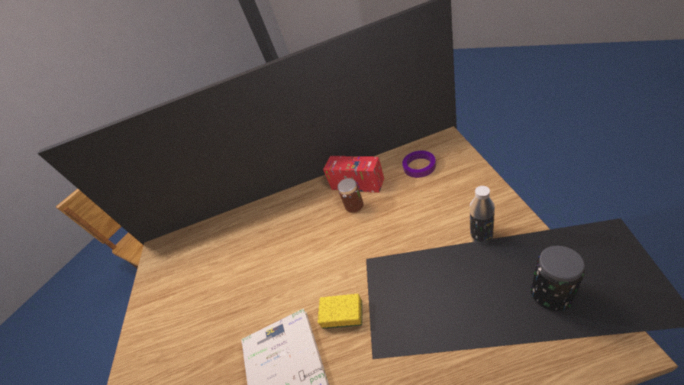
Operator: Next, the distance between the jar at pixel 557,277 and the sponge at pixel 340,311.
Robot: It comes to 455 millimeters.
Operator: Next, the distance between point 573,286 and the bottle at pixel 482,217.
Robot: It comes to 219 millimeters.
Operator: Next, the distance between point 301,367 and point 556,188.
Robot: It comes to 1909 millimeters.
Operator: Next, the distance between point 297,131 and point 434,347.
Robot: It comes to 716 millimeters.
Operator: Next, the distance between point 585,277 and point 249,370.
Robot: It comes to 773 millimeters.
